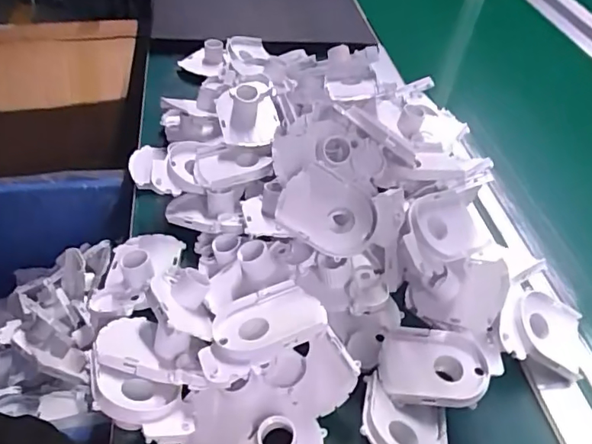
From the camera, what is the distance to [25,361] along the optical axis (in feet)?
2.326

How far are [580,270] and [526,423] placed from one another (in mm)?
1393

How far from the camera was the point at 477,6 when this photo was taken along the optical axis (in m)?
1.323

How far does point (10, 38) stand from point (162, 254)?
3.478ft

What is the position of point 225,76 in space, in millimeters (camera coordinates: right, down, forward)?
(-90, -186, 658)

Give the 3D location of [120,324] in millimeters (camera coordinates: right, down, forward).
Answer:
(-147, 86, 431)

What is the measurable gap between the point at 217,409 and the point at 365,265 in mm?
170

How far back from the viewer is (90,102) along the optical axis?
124.7 cm

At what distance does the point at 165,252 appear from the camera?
0.498m

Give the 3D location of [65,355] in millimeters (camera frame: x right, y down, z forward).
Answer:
(-314, 183, 704)

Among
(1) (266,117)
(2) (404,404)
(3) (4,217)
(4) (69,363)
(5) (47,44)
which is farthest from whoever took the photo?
(5) (47,44)

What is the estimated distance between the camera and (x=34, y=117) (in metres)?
1.297

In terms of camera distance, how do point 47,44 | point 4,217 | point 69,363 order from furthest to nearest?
point 47,44, point 4,217, point 69,363

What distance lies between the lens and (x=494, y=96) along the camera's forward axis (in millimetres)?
1521

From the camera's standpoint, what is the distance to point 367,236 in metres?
0.429

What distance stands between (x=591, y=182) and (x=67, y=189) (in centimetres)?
139.6

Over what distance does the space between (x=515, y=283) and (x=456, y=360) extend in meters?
0.091

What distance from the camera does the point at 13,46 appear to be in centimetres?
124.9

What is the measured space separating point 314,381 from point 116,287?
198mm

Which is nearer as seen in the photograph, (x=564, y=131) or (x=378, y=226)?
(x=378, y=226)

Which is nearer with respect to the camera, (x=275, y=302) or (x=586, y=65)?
(x=275, y=302)

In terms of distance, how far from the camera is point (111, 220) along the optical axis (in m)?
0.807

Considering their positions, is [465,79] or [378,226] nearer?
[378,226]
